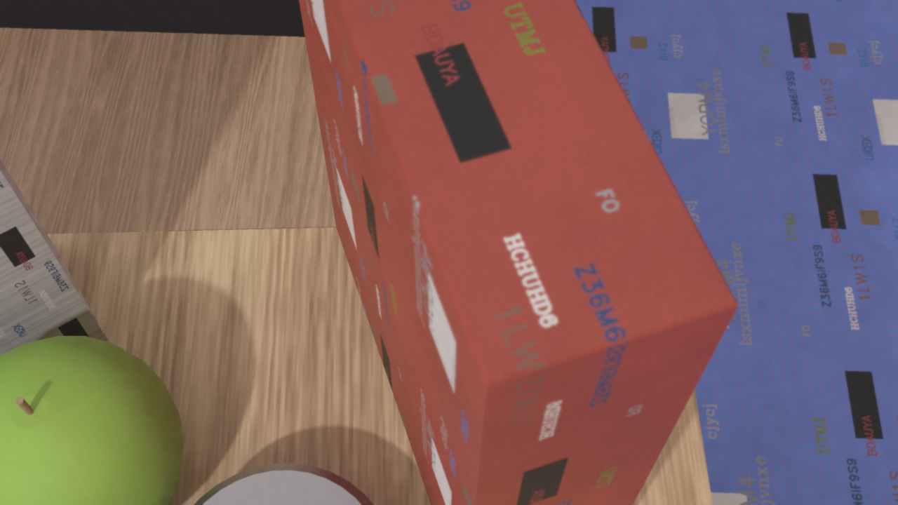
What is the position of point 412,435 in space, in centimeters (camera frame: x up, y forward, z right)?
(-7.1, 41.5, -1.4)

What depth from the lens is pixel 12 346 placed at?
1.368ft

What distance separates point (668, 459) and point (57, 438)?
0.233m

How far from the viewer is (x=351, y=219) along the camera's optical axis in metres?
0.400

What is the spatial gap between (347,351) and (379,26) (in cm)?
21.7

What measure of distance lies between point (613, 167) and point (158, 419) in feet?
0.691

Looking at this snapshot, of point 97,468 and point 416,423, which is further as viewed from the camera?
point 416,423

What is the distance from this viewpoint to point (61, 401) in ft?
1.187

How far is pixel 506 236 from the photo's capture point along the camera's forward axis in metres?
0.235

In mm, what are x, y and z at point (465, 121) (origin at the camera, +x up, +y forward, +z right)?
(31, 250, 4)

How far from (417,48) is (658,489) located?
23.8cm

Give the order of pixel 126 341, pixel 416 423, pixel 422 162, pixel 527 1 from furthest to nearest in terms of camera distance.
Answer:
pixel 126 341, pixel 416 423, pixel 527 1, pixel 422 162

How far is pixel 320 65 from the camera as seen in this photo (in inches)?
13.85

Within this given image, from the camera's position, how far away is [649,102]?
1.357 metres

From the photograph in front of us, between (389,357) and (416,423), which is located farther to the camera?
(389,357)

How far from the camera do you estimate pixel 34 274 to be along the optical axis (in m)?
0.392

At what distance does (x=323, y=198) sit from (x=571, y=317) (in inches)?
11.26

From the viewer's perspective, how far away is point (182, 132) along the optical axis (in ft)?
1.686

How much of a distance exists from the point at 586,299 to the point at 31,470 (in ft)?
0.713

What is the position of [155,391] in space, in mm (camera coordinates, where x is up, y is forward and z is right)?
(-50, 386, -106)

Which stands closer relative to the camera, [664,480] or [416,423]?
[416,423]

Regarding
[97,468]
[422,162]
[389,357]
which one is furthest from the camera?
[389,357]

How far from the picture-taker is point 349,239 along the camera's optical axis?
43.7 cm
